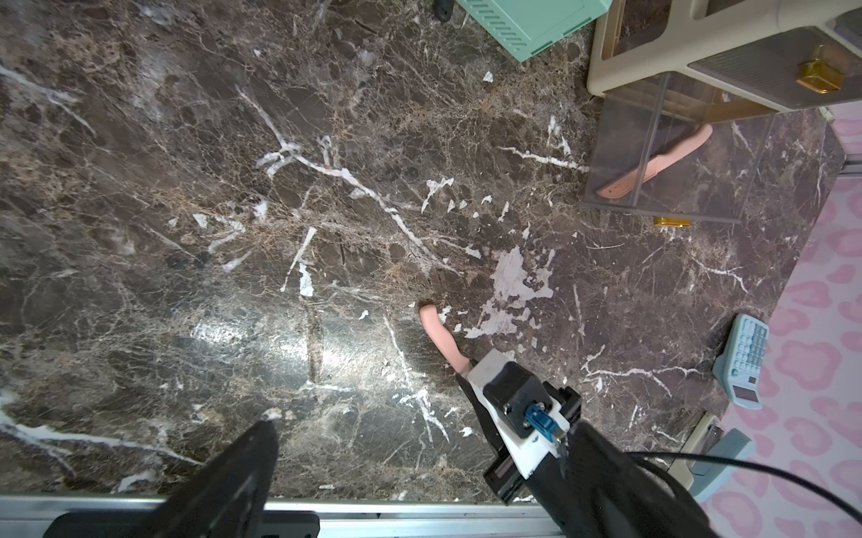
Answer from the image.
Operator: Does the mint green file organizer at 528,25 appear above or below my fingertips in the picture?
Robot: In the picture, the mint green file organizer at 528,25 is above the fingertips.
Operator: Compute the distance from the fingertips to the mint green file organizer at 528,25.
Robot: Estimated at 28.6 cm.
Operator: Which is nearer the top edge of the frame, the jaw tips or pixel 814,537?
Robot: The jaw tips are nearer the top of the frame than pixel 814,537.
